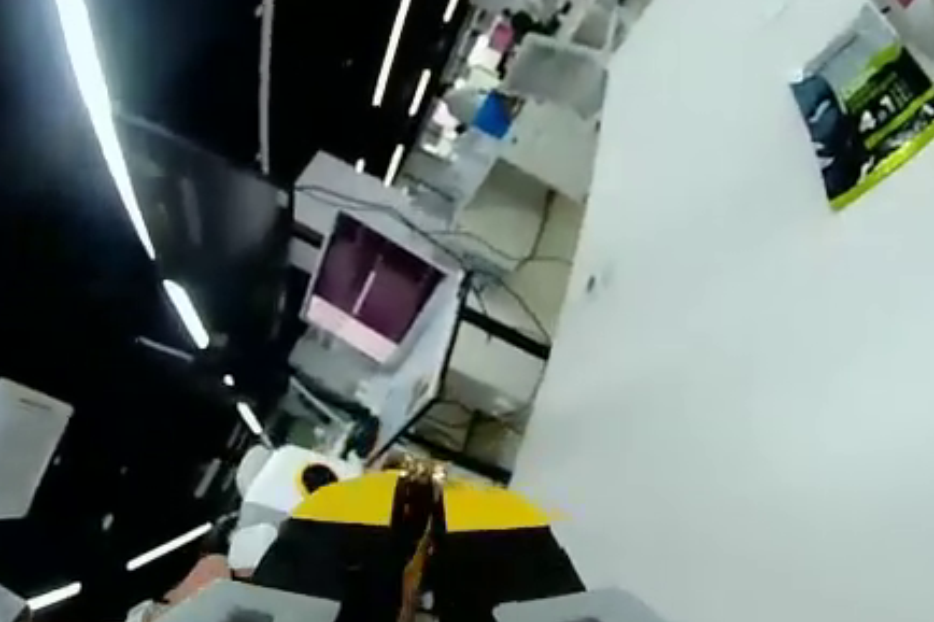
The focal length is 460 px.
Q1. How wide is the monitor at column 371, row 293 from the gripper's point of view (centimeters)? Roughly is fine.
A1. The real width of the monitor at column 371, row 293 is roughly 21 cm.

